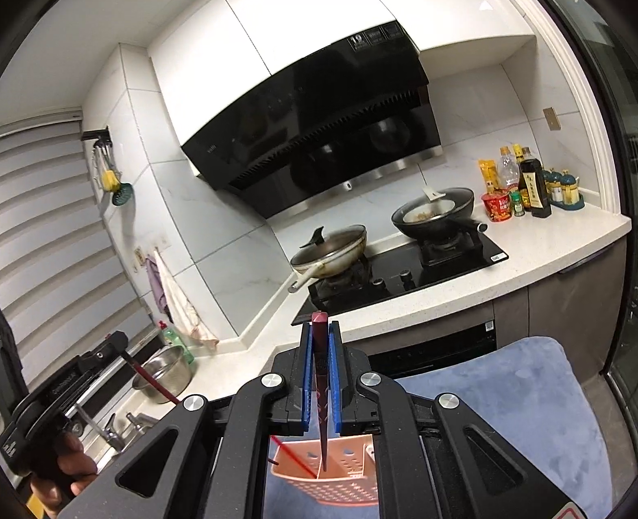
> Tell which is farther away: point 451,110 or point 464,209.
point 451,110
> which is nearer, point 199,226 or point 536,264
point 536,264
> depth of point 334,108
0.708 metres
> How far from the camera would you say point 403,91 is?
0.638 metres
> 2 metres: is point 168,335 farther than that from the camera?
nope
